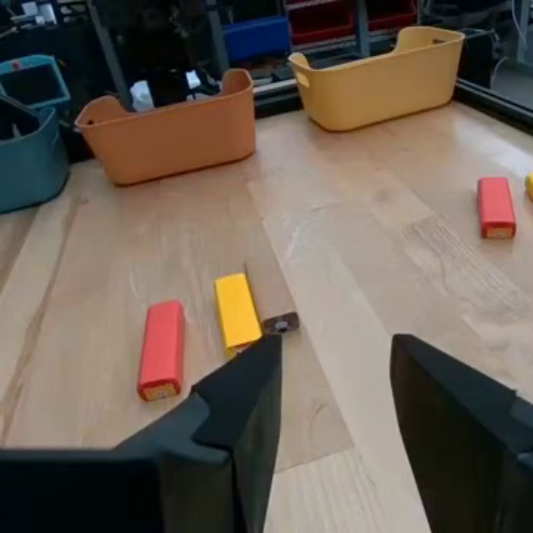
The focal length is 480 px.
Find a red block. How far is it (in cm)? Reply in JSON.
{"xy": [163, 341], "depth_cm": 30.2}
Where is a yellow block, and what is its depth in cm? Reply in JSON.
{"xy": [231, 289], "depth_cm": 33.6}
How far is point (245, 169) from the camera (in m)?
0.548
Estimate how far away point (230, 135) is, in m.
0.542
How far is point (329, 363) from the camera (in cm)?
28.4
